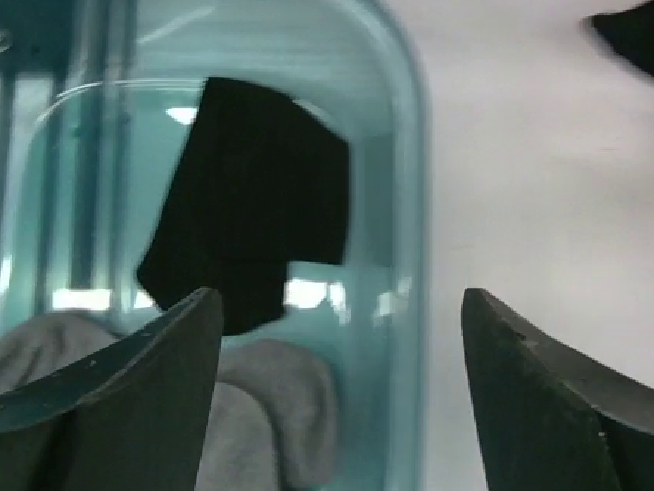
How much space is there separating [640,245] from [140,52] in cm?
30.9

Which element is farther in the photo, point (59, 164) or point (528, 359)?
point (59, 164)

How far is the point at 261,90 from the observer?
32.0cm

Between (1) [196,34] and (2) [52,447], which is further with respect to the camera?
(1) [196,34]

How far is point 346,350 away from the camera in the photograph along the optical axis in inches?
12.40

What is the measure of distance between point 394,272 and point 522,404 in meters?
0.145

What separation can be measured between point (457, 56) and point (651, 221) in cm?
14.7

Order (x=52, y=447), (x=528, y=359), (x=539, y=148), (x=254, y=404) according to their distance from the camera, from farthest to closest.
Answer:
(x=539, y=148) → (x=254, y=404) → (x=528, y=359) → (x=52, y=447)

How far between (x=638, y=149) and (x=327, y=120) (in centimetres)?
18.1

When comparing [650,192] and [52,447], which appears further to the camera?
[650,192]

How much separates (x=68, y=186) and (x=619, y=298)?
316 mm

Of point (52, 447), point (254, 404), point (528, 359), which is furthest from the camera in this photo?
point (254, 404)

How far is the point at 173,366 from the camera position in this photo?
110 mm

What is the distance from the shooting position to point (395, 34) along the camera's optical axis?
0.252 m

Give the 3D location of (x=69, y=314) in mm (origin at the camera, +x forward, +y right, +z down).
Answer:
(316, -137, 37)

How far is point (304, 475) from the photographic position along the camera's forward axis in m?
0.282

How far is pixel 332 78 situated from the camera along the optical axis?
0.333 metres

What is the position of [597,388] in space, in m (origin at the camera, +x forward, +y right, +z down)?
(0.084, 0.040, 0.021)

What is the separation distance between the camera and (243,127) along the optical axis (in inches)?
12.57

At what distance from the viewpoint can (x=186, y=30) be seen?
1.074ft

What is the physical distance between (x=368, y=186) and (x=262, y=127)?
67mm

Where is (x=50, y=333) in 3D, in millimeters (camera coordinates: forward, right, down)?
(309, -144, 46)

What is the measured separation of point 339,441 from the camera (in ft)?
0.944
